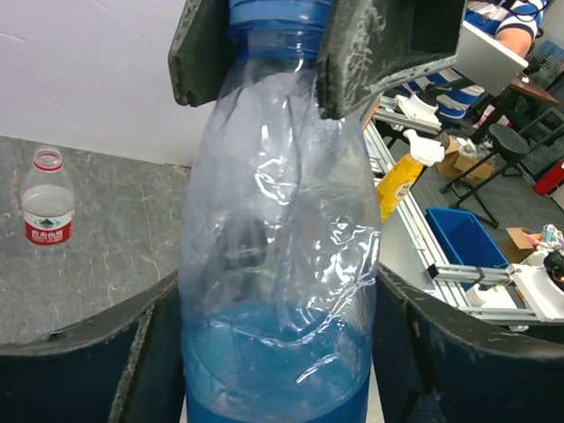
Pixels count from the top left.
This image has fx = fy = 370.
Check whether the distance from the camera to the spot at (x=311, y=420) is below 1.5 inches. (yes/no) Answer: no
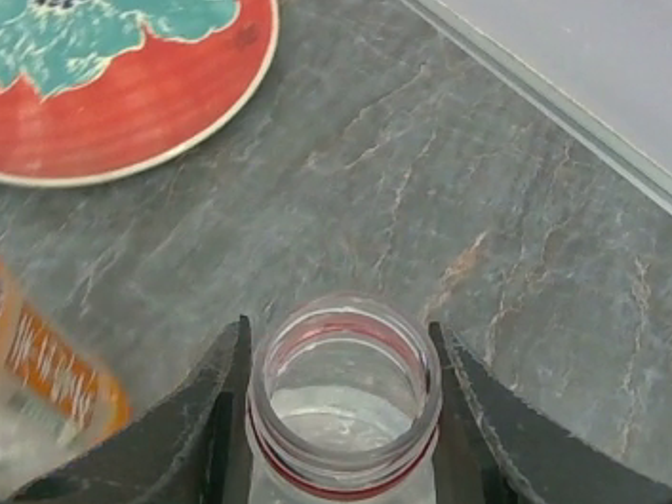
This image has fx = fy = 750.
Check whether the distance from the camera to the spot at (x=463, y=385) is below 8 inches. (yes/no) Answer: yes
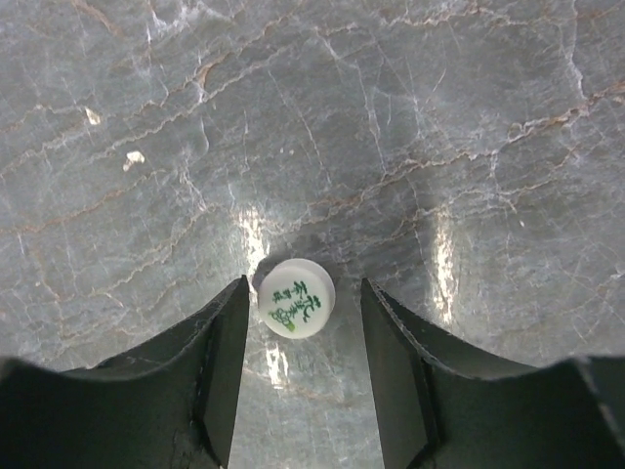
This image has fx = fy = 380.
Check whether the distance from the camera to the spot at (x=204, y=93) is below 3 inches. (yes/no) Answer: no
